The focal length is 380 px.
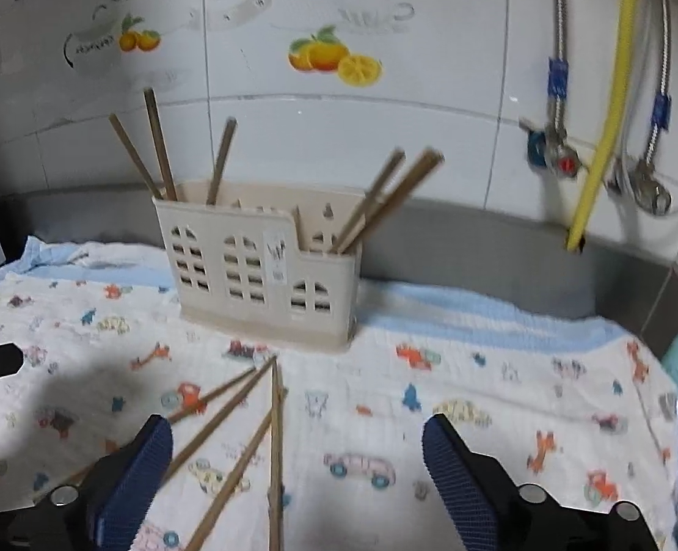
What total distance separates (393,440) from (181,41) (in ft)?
1.571

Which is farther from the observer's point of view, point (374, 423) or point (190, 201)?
point (190, 201)

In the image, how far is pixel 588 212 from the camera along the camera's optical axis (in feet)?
1.233

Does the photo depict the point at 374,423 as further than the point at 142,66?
No

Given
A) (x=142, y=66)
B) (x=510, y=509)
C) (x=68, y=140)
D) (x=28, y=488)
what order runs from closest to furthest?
(x=510, y=509) → (x=28, y=488) → (x=142, y=66) → (x=68, y=140)

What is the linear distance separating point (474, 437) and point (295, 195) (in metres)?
0.268

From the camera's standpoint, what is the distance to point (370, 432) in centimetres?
28.4

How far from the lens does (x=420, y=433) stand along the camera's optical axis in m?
0.285

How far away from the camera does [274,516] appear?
0.214 m

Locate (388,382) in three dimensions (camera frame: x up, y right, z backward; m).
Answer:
(-0.096, 0.047, -0.333)

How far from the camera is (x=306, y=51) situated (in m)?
0.357

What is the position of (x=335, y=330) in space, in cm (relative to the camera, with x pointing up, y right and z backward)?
(-5.2, -0.3, -35.1)

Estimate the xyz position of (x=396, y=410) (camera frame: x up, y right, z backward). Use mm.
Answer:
(-114, 51, -304)

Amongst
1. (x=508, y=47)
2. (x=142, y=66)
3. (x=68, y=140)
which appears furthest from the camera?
(x=68, y=140)

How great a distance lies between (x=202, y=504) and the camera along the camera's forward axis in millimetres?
217

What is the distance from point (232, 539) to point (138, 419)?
13.8 centimetres

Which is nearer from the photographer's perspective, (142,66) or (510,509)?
(510,509)

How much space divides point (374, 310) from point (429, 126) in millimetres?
215

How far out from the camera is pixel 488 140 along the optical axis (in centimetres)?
37.8

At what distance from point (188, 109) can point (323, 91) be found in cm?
16.7

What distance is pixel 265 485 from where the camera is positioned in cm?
23.6

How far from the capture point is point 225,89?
1.273 ft

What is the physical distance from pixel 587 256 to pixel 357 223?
1.059ft
